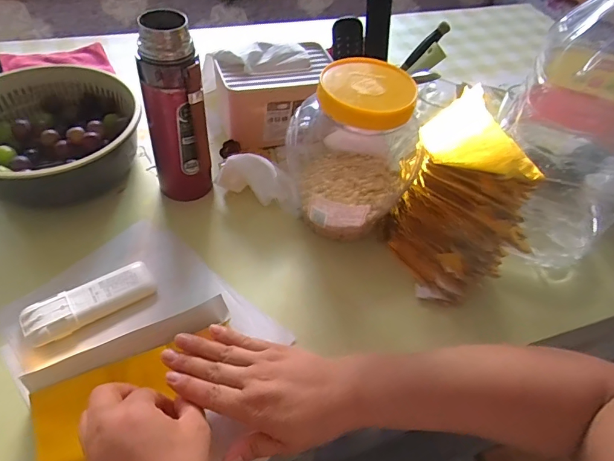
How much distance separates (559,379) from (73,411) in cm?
40.0

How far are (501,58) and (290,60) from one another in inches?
21.00

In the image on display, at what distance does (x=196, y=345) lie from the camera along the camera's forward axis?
1.232 feet

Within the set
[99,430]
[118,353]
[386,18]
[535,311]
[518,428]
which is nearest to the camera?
[99,430]

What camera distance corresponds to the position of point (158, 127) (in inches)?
18.64

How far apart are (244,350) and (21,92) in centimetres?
47.2

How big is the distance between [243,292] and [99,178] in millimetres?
241

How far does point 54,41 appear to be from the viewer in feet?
2.545

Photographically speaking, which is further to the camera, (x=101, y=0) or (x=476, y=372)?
(x=101, y=0)

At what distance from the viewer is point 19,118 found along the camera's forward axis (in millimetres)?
548

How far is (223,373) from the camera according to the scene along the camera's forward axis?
1.184 ft

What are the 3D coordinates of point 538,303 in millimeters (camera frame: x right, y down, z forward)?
(270, 85, 503)

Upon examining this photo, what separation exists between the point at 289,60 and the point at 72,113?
315mm

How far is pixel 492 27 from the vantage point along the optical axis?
1058 millimetres

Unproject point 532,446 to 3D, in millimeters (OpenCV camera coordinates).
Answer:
(177, 170, 340)

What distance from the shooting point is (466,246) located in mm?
465

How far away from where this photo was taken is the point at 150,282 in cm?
45.1

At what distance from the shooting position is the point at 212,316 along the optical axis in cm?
42.6

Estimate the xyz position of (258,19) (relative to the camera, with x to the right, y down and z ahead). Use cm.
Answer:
(-15.0, -65.1, 129.3)

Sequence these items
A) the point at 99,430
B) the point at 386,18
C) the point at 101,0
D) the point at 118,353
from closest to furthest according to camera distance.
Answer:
the point at 99,430 → the point at 118,353 → the point at 386,18 → the point at 101,0

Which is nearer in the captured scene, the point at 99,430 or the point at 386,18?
the point at 99,430

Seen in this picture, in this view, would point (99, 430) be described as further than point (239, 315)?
No

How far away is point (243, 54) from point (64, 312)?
1.297 feet
